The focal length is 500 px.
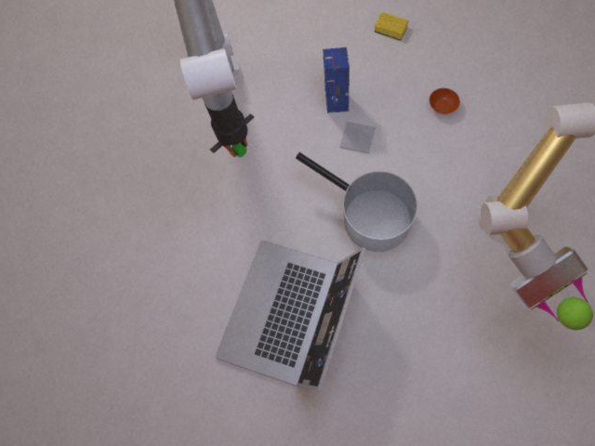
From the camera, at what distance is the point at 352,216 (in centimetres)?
144.3

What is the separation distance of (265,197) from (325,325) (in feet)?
1.482

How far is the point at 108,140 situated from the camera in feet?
5.287

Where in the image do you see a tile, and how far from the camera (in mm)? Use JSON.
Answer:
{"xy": [357, 137], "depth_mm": 1532}

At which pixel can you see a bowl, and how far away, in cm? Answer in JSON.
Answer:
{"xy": [444, 100], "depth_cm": 155.8}

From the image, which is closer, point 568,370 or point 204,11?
point 204,11

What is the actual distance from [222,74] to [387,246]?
2.218 feet

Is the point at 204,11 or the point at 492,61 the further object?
the point at 492,61

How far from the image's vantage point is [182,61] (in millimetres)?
915

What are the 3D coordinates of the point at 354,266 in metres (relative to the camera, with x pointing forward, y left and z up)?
(1.193, -0.138, -0.104)

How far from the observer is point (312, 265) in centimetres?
139.2

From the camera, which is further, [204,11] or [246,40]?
[246,40]

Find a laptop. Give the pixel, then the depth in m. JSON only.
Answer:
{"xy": [289, 315], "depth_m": 1.347}

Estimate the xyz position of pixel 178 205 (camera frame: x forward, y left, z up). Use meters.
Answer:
(1.508, 0.350, 0.051)

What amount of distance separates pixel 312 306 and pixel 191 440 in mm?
450

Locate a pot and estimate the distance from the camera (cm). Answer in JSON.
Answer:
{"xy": [374, 207], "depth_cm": 144.7}

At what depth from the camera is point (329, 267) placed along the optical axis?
4.548ft

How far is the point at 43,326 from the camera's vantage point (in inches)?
55.52

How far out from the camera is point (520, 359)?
1263 millimetres

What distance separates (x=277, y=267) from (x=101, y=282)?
1.627ft

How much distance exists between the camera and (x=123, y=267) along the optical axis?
4.766 feet
